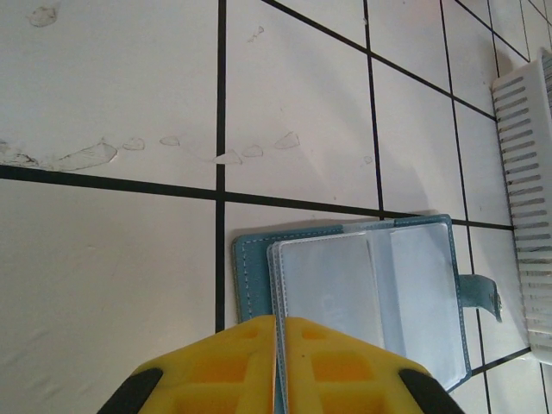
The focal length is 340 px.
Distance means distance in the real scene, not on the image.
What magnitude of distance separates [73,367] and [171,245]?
0.046m

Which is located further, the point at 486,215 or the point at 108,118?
the point at 486,215

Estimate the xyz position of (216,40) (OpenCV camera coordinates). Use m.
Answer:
(-0.025, -0.071, 0.144)

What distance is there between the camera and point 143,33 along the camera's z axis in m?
0.126

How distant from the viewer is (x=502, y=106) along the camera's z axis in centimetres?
30.1

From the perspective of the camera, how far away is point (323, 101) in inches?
6.96

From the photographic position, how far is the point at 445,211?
0.231 m

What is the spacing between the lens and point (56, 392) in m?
0.095

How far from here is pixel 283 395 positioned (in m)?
0.133

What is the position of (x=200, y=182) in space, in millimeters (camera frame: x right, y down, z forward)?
(-28, -10, 130)

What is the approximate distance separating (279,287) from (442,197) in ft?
0.510

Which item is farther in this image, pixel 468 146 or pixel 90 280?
pixel 468 146

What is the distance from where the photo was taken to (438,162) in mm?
236

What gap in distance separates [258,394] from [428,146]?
21.8cm

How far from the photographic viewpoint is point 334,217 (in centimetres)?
16.9

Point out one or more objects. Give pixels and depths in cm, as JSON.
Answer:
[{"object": "card holder", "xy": [379, 293], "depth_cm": 16.6}]

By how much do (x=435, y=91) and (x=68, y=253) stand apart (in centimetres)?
25.4

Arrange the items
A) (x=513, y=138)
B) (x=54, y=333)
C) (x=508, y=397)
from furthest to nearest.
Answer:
(x=513, y=138) → (x=508, y=397) → (x=54, y=333)
